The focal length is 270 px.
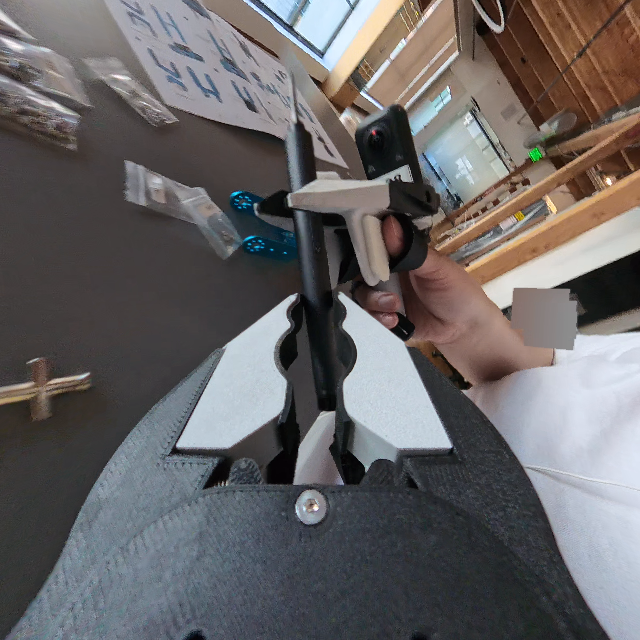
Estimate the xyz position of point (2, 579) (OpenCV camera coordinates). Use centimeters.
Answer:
(-11.3, 9.3, 9.6)

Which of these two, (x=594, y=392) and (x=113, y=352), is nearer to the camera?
(x=113, y=352)

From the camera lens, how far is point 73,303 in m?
0.147

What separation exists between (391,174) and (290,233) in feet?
0.382

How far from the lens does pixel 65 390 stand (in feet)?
0.409

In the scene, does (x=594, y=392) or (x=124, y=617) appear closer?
(x=124, y=617)

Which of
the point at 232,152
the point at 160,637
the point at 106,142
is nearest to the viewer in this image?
the point at 160,637

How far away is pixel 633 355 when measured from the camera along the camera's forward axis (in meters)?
0.257

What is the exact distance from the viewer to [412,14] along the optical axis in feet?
15.908

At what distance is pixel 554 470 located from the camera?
0.198m

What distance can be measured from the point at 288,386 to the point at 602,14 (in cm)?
659.3

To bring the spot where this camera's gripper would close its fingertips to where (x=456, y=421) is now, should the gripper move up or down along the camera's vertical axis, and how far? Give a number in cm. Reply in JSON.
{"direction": "down", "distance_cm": 4.1}

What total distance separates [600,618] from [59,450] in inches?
11.04

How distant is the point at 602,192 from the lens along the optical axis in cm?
192.3

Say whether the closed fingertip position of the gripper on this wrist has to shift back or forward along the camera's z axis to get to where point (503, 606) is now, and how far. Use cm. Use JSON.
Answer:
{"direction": "back", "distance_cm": 11.4}

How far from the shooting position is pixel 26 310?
0.133 meters

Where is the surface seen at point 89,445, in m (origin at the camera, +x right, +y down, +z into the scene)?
(-0.109, 0.059, 0.126)

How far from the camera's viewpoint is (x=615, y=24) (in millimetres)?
3525

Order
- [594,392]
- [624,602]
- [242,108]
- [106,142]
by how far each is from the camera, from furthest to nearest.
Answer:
1. [242,108]
2. [594,392]
3. [106,142]
4. [624,602]

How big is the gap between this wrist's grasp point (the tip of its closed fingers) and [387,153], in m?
0.164

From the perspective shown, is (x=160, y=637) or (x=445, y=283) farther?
(x=445, y=283)

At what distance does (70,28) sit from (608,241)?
6.152 meters

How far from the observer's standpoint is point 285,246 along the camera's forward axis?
0.269m

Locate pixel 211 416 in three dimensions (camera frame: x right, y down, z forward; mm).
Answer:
(-29, 26, 72)

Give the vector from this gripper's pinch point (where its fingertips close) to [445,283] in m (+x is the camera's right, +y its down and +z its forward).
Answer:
(0.096, -0.013, 0.051)

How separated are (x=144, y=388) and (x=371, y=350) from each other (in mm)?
134

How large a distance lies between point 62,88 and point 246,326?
0.714 ft
